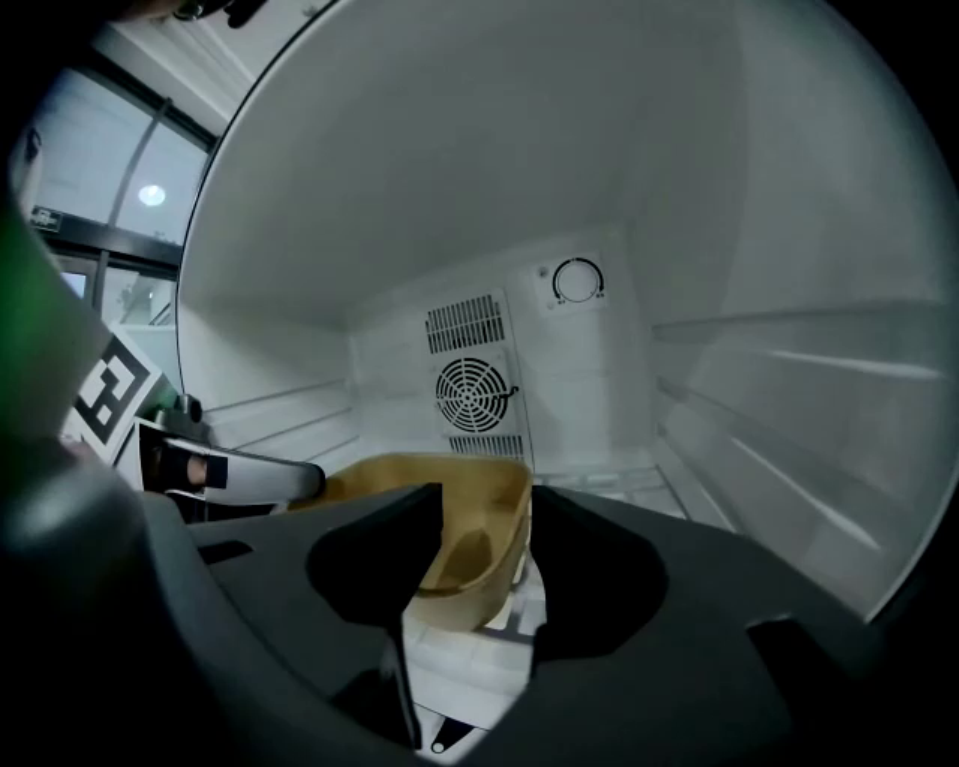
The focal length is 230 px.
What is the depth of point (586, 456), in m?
0.21
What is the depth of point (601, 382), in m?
0.19
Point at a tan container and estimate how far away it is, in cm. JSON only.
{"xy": [471, 492], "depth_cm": 14.5}
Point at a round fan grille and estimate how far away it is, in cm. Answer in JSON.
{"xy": [471, 387], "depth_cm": 22.5}
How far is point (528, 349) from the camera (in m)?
0.21
